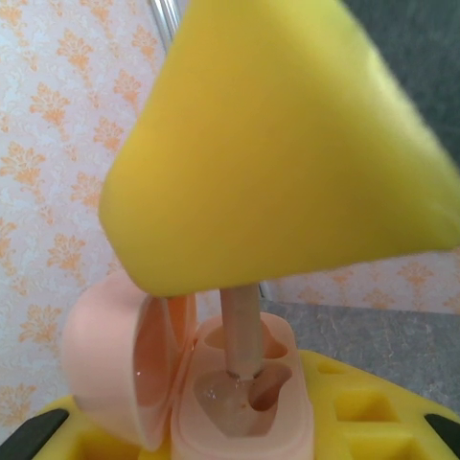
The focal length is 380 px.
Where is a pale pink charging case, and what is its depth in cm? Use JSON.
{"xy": [120, 358], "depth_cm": 5.1}
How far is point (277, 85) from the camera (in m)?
0.032
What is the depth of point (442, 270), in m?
0.640
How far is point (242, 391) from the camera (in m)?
0.066
